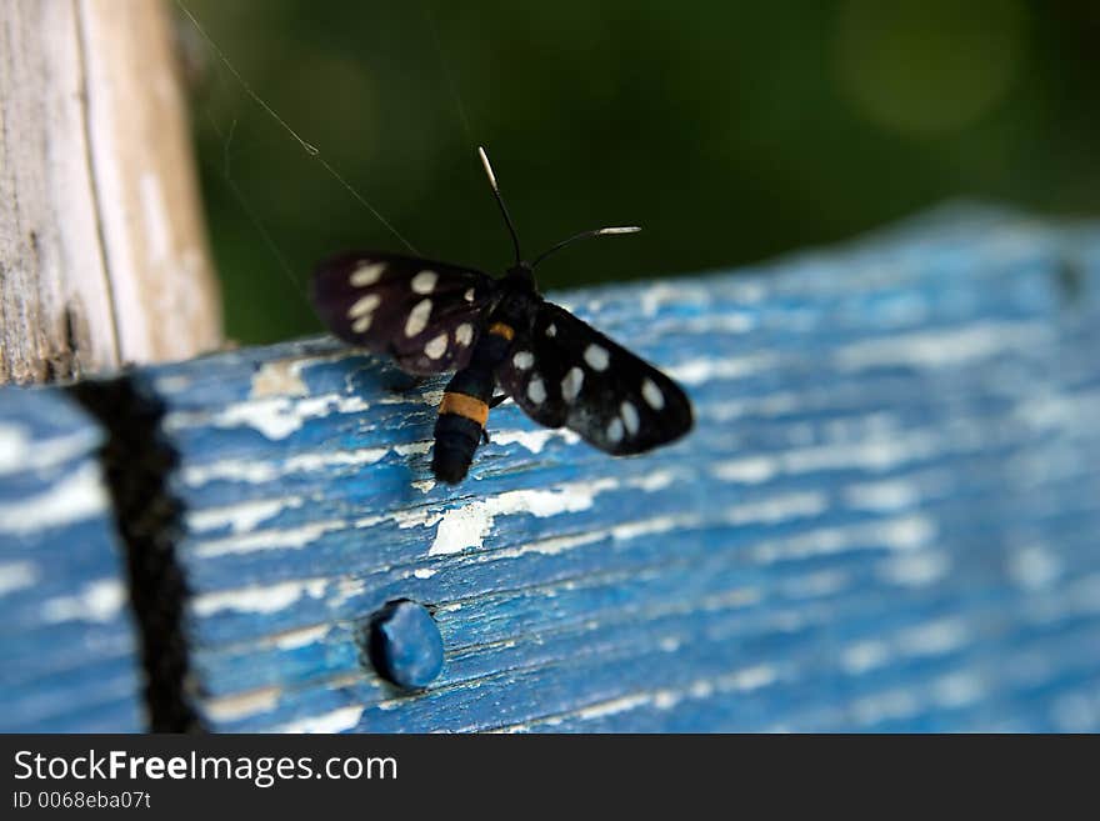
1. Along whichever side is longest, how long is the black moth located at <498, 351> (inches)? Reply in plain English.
The span of the black moth located at <498, 351> along its longest direction is 1.3 inches.
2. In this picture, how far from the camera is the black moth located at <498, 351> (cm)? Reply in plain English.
The distance between the lens and the black moth located at <498, 351> is 14.5 centimetres.
